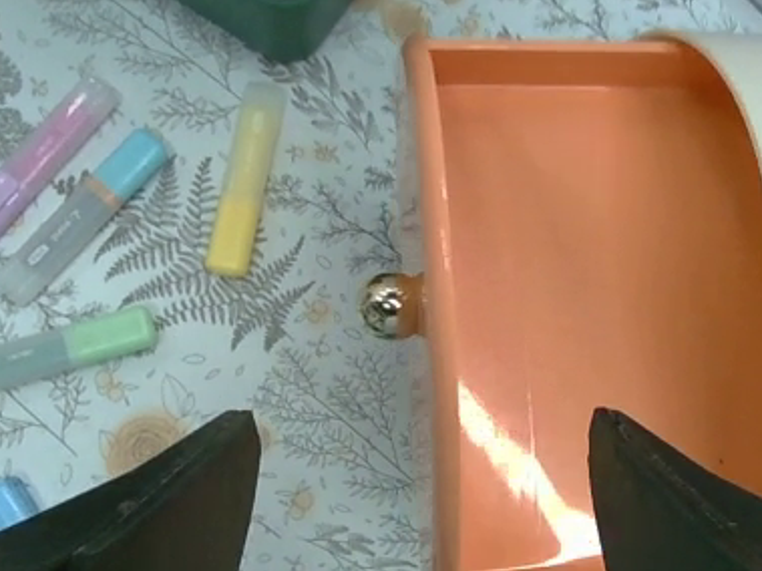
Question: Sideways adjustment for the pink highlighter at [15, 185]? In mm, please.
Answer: Left 226mm.

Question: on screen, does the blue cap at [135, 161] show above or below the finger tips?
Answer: Above.

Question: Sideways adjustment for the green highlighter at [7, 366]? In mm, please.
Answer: Left 222mm.

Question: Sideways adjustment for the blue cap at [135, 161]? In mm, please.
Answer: Left 163mm.

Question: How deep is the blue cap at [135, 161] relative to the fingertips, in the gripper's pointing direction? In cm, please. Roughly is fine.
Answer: About 27cm.

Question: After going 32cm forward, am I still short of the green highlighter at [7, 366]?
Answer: No.

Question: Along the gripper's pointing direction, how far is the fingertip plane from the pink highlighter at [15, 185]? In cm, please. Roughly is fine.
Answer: About 25cm.

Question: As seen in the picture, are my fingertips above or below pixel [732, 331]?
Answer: Below.

